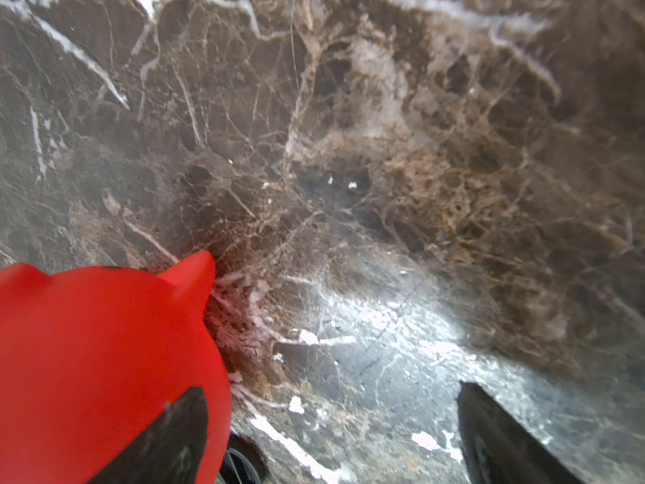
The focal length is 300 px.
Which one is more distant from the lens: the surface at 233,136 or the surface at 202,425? surface at 233,136
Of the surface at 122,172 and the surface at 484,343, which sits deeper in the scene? surface at 122,172
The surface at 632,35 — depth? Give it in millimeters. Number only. 71
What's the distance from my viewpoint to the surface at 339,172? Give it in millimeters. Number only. 113
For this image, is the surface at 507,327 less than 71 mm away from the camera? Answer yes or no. no
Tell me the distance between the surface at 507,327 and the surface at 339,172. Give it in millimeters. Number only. 79
